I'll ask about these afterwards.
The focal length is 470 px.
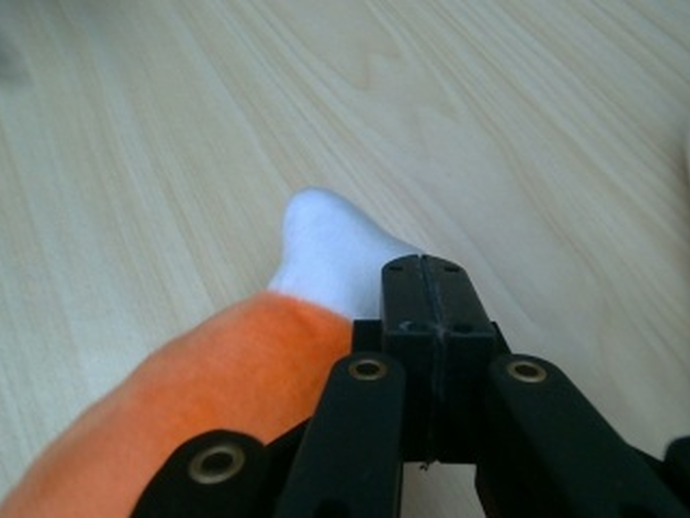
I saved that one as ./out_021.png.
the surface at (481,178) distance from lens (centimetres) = 16.9
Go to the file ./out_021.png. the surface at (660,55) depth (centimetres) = 19.5
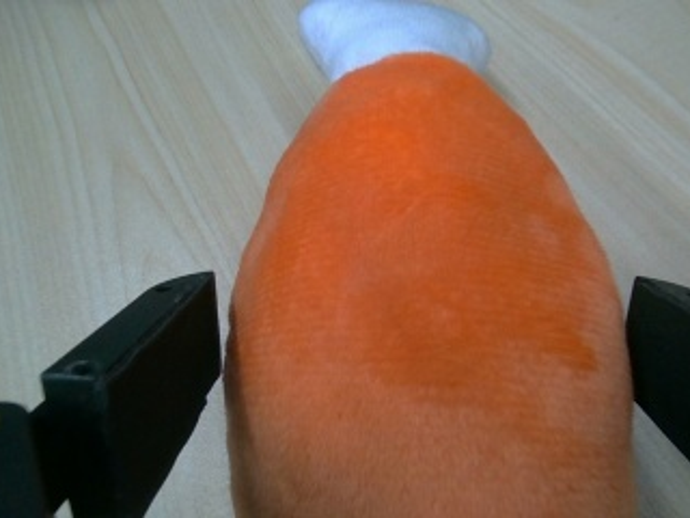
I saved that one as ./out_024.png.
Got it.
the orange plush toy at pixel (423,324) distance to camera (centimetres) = 6.9
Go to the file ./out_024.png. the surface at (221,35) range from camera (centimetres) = 18.1
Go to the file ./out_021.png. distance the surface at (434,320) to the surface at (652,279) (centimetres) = 11.0
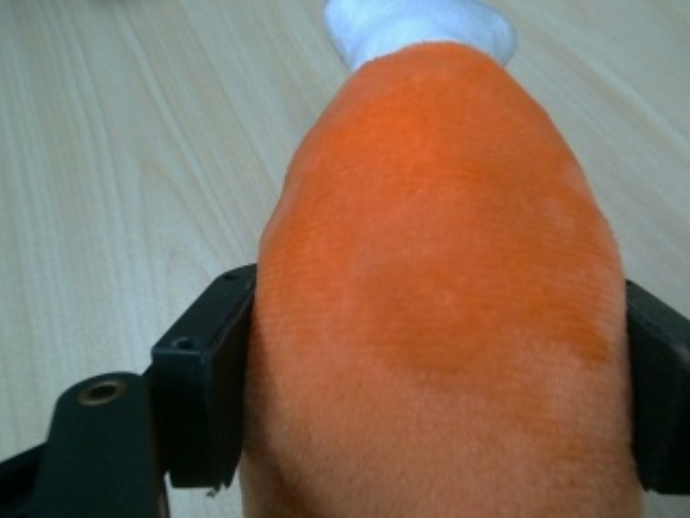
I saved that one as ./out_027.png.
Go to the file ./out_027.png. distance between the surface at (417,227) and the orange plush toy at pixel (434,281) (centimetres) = 0.9
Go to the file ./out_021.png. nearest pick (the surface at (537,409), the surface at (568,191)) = surface at (537,409)
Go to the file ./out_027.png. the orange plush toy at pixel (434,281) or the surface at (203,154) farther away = surface at (203,154)
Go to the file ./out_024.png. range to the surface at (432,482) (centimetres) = 6.3
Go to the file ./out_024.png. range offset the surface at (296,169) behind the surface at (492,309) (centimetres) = 2.0
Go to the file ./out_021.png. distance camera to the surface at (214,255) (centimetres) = 15.9
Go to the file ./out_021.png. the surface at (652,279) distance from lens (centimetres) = 14.8
